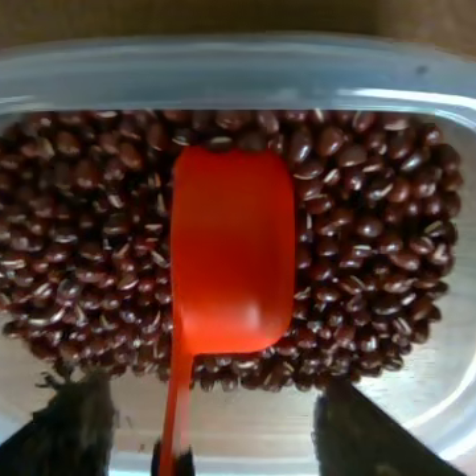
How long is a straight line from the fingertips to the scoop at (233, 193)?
Measured from the fingertips, the scoop at (233, 193) is 46mm away.
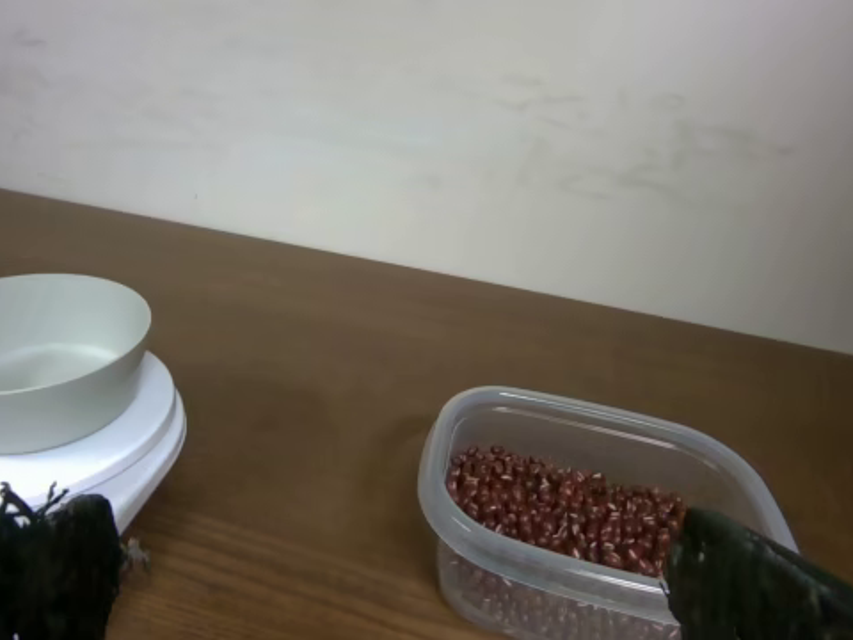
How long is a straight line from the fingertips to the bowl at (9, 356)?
Measured from the fingertips, the bowl at (9, 356) is 331mm away.
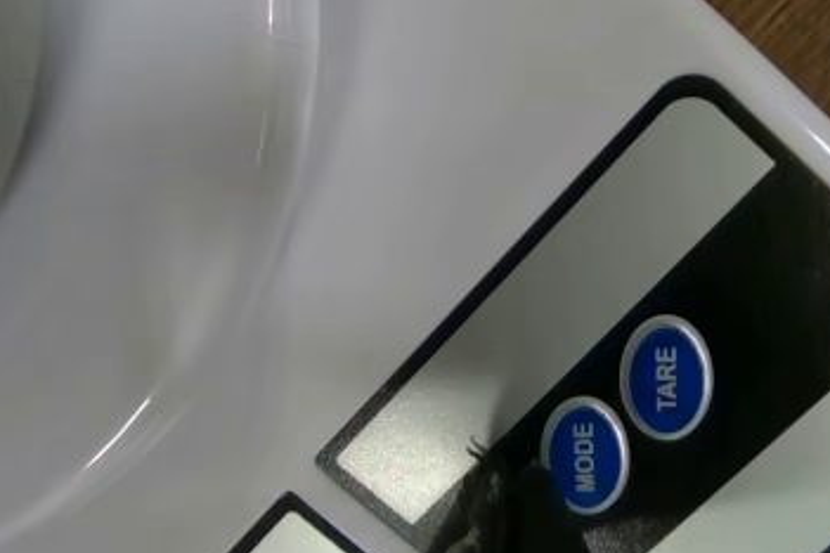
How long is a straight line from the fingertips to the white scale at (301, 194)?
Measured from the fingertips, the white scale at (301, 194) is 46mm away.
